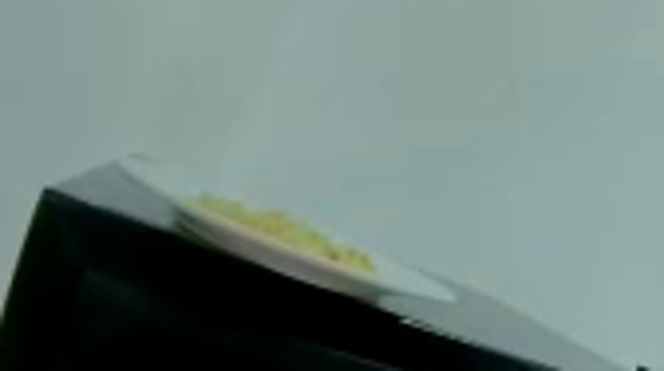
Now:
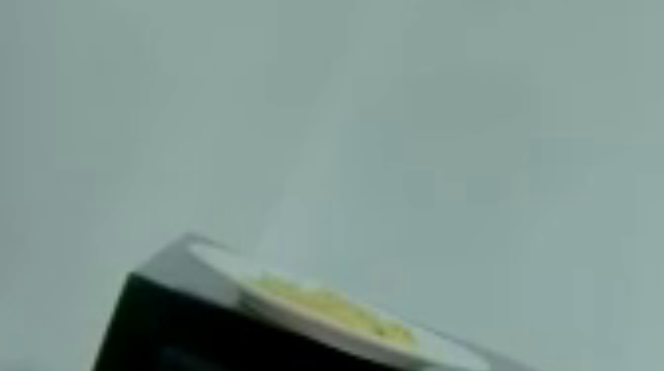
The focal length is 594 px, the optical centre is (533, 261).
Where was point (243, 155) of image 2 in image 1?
[200, 80]
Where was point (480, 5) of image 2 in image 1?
out of view
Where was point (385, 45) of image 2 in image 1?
out of view
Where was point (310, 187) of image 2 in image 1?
[271, 114]
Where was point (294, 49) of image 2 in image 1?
out of view
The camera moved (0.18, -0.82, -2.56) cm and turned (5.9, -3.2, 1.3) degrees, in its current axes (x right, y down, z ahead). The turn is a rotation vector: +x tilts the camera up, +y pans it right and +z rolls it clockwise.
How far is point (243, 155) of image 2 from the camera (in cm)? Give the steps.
Match in image 1: (200, 80)
Lens distortion: too large to triangulate
Estimated depth ≈ 94.4 cm
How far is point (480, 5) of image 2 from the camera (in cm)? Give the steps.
Match in image 1: out of view, so can't triangulate
Estimated depth ≈ 102.3 cm
